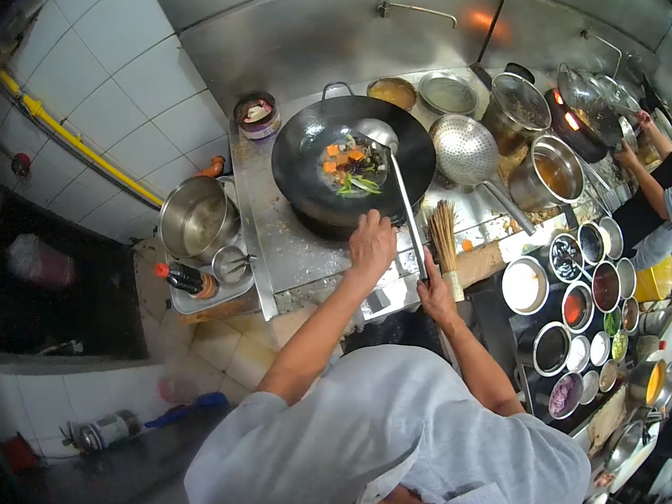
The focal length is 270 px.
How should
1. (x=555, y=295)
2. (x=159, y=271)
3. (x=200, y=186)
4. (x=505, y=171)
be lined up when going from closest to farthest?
(x=159, y=271) → (x=555, y=295) → (x=505, y=171) → (x=200, y=186)

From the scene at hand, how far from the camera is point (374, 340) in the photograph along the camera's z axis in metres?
1.29

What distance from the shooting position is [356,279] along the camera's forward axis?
0.49 meters

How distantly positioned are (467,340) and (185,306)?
84.4 centimetres

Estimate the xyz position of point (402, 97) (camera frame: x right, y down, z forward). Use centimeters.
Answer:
(22.9, -55.0, 83.1)

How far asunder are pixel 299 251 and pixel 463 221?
0.52 metres

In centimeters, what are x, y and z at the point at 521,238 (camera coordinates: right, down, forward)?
(59.2, -3.9, 71.9)

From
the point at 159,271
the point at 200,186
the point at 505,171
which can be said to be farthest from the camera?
the point at 200,186

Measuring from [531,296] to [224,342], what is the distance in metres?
1.46

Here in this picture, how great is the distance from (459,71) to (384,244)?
39.65 inches

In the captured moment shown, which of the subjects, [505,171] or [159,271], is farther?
[505,171]

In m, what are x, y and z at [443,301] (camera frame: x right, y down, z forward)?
(0.224, 0.107, 0.535)

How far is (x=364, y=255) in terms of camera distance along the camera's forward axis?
1.644ft

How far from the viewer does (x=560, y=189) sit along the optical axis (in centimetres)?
67.4

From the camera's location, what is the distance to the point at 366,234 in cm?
50.6

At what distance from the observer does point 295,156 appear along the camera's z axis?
668mm

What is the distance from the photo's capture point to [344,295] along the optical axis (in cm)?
47.3

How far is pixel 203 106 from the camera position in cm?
95.4

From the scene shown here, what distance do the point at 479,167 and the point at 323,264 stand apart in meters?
0.59

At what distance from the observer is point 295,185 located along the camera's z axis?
67.4cm

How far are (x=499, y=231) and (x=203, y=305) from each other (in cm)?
100.9
